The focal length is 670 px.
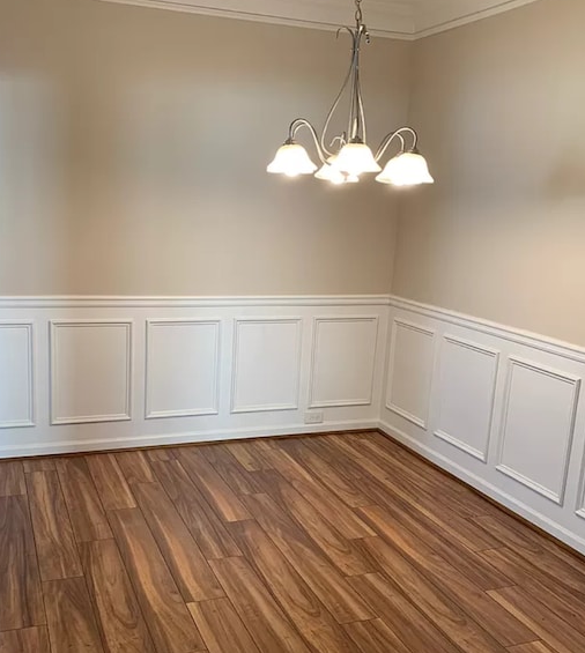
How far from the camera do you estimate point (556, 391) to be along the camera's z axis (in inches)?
132

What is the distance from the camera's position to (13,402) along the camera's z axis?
3894 millimetres

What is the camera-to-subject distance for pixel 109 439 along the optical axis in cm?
415

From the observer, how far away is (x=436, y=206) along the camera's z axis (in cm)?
417

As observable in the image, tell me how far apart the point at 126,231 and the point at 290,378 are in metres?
1.46

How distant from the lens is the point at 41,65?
11.8ft

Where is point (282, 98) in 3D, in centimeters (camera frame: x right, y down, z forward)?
(-6, -141, 411)

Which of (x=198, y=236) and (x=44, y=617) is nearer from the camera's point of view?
(x=44, y=617)

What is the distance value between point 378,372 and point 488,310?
1173mm

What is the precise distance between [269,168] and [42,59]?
72.4 inches

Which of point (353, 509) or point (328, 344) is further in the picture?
point (328, 344)

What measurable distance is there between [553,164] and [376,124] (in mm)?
1394

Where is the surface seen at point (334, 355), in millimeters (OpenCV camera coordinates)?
(288, 196, 4609)

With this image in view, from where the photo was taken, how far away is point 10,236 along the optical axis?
3706mm

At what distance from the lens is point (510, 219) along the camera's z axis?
3580 mm

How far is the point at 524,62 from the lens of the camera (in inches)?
136

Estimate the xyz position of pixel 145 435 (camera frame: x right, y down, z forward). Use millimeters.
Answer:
(-932, 685, 4237)

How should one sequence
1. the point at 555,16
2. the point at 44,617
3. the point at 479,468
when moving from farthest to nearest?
the point at 479,468, the point at 555,16, the point at 44,617

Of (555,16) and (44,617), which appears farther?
(555,16)

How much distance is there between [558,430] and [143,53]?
119 inches

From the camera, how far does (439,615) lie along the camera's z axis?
2743 mm

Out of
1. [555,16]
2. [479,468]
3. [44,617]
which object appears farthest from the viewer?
[479,468]

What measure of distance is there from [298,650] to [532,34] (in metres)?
3.05
